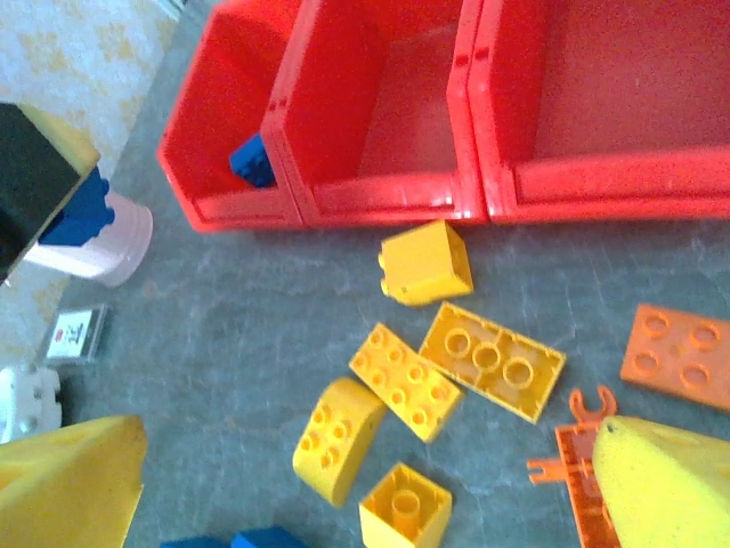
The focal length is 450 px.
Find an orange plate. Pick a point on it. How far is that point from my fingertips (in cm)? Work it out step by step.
Where the fingertips would meet: at (371, 438), depth: about 9.3 cm
Orange plate: at (679, 357), depth: about 17.2 cm
Ahead = object depth - fingertip depth = 17.2 - 9.3 = 7.9 cm
Right of the fingertips: about 12.0 cm
Down from the fingertips: about -0.1 cm
Distance = sqrt(ahead^2 + right^2 + down^2) = sqrt(7.9^2 + 12.0^2 + (-0.1)^2) = 14.4 cm
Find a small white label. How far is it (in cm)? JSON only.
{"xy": [74, 331], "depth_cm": 44.1}
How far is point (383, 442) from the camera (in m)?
0.245
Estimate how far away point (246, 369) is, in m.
0.317
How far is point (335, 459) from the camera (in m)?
0.233
